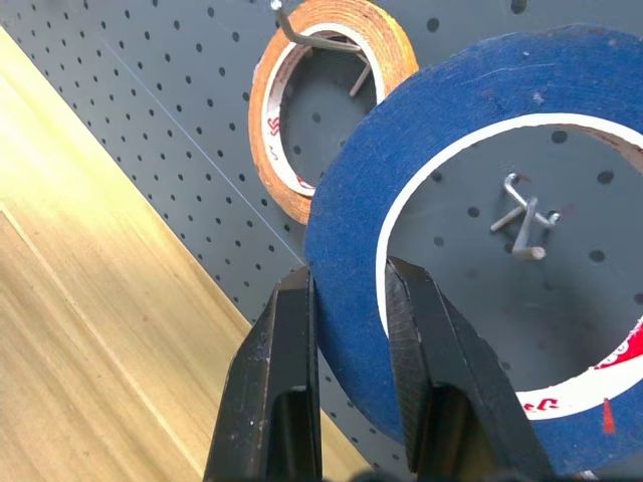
What's the range from the camera to the metal hook at (523, 231)? (Unit: centimetres) Roughly is fine.
=> 18
I'm trying to tell which is farther from the camera, the spot at pixel (497, 95) or the spot at pixel (229, 385).
=> spot at pixel (497, 95)
Work out how far the metal hook at (523, 231) is from the spot at pixel (229, 385). (Unit: centimetres) Roughly is fine.
=> 16
Along the viewing direction, how far away is the spot at pixel (213, 467)? (Unit: centimetres) Roughly is fine.
=> 6
